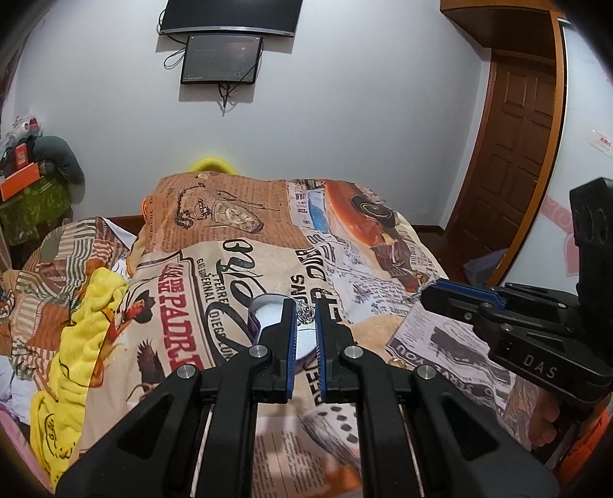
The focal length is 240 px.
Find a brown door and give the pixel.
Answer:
(517, 152)

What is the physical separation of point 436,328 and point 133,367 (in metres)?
0.440

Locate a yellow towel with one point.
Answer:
(88, 336)

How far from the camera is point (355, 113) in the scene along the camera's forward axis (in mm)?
1315

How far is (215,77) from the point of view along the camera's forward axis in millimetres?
904

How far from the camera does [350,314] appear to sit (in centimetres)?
33.1

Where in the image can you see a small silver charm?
(304, 314)

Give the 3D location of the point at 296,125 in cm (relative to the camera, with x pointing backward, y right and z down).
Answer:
(-126.2, -6.1, -71.5)

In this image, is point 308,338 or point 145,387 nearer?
point 145,387

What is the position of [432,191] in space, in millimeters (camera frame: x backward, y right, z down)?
(-1886, 1138, -505)

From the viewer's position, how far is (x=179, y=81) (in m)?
0.897

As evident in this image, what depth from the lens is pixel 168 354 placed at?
20.2 centimetres

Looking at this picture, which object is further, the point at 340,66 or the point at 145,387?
the point at 340,66

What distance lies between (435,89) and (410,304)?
71.48 inches

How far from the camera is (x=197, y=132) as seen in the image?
110.3cm

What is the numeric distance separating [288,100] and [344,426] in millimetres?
1418

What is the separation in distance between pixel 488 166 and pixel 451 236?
0.789 meters

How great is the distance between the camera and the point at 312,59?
1043mm

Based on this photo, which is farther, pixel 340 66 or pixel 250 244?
pixel 340 66

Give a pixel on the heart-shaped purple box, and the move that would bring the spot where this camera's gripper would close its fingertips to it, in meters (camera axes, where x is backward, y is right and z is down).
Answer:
(263, 308), offset (-0.163, -0.055, 0.045)

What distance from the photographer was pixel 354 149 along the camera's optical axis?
1.460 meters
